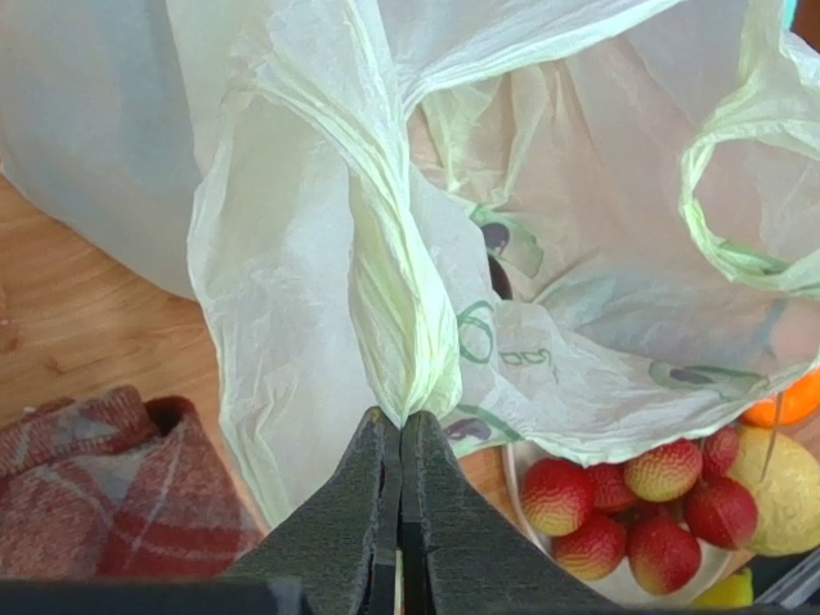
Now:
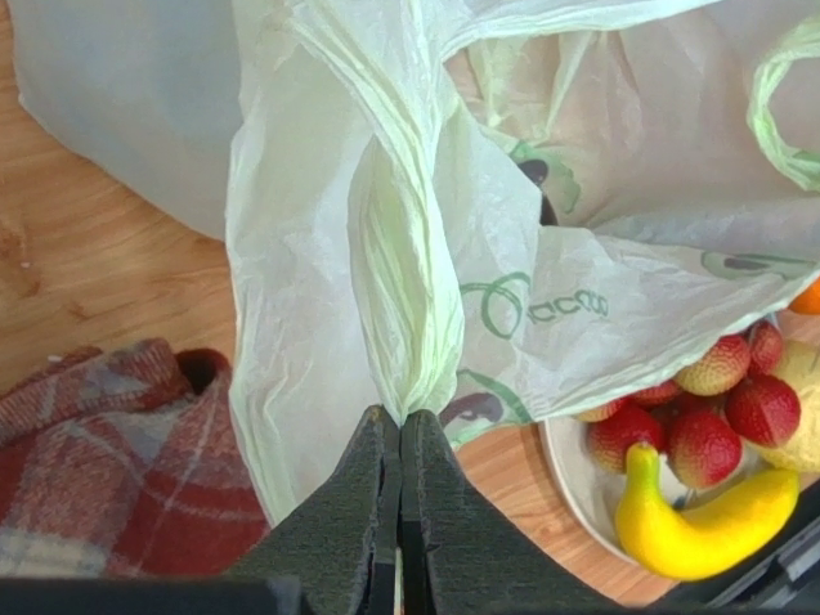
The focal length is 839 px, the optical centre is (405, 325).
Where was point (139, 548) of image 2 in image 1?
hidden
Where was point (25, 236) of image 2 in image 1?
[4, 295]
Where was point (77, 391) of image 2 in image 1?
[50, 437]
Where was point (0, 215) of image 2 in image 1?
out of view
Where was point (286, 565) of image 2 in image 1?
on the gripper
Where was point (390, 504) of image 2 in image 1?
on the gripper
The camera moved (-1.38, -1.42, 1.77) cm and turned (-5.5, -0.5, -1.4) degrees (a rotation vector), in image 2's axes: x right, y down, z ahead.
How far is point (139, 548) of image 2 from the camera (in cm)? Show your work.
Same point in image 1: hidden, so can't triangulate
Depth by eye ≈ 30.5 cm
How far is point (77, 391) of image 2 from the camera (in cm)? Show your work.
Same point in image 1: (50, 437)
Lens distortion: small
With the camera's turn undone = (50, 437) rotated by (5.5, 0.5, 1.4) degrees = (60, 347)
Shift in y = 347 - 391 = -44 px
Pixels from centre = 347 - 325 = 22 px
Depth = (focal length · move down - pixels from centre · move ahead) / shift = (839 · (-1.42) - 22 · 1.77) / (-44) = (-1191.38 - 38.94) / (-44) = -1230.32 / (-44) = 28.0 cm
